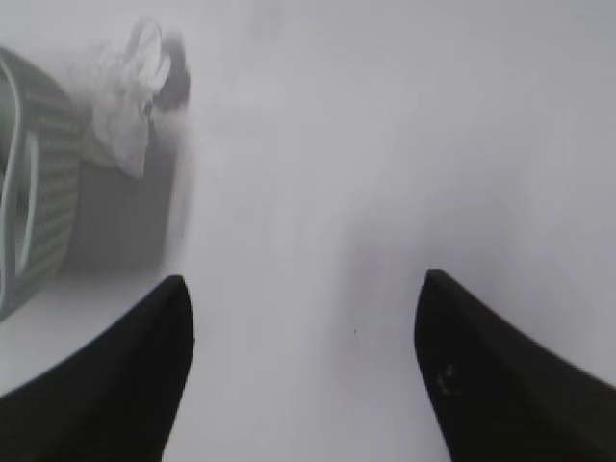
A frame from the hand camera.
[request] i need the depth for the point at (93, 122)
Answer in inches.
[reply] 12.5 inches
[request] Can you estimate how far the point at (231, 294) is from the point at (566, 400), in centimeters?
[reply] 28.7 centimeters
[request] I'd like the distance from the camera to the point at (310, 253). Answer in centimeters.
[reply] 33.7 centimeters
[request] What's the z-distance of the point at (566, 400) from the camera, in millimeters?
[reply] 67 millimeters
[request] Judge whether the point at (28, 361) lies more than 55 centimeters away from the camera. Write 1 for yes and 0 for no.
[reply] 0
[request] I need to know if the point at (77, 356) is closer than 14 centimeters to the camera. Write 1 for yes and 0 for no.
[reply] 1
